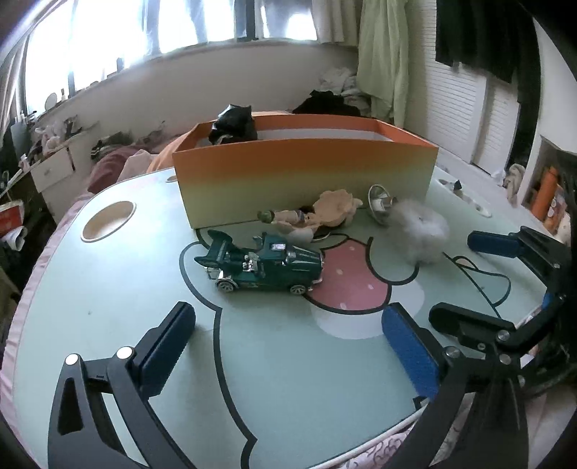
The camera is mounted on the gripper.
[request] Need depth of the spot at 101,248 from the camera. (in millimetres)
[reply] 154 mm
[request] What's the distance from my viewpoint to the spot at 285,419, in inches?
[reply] 3.0 in
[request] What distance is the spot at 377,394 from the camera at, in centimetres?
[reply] 8.2 cm
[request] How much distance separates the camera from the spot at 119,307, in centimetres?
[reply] 11.3 cm
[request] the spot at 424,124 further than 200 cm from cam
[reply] No
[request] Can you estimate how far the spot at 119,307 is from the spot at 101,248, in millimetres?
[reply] 84 mm
